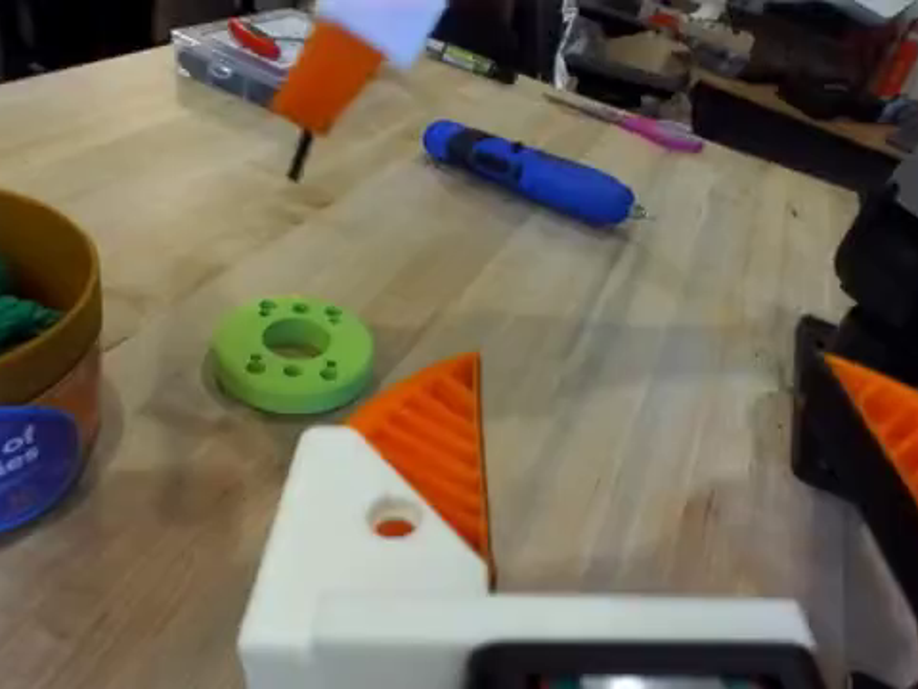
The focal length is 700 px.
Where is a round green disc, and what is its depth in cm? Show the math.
Pixel: (293, 345)
Edge pixels: (215, 355), (371, 355)
Size in pixels = 371 - 215 = 156 px
True size ≈ 8.3 cm
Depth = focal length × true size / size in pixels = 700 × 8.3 / 156 = 37.2 cm
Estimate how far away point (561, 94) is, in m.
0.931
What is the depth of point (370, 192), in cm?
59.8
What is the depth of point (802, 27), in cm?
190.6
